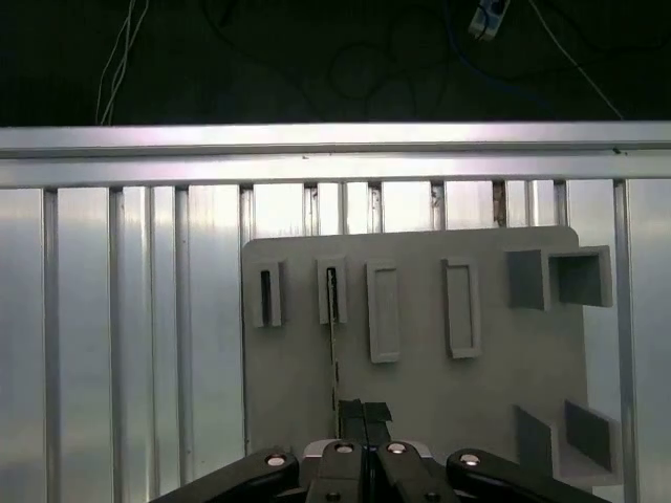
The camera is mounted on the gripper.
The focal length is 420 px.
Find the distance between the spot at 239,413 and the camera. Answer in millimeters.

253mm.

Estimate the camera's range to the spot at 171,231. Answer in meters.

0.26m.

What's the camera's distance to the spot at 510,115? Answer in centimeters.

111cm.

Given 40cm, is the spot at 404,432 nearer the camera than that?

Yes.

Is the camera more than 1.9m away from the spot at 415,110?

No.

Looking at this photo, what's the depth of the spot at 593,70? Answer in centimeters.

113cm.

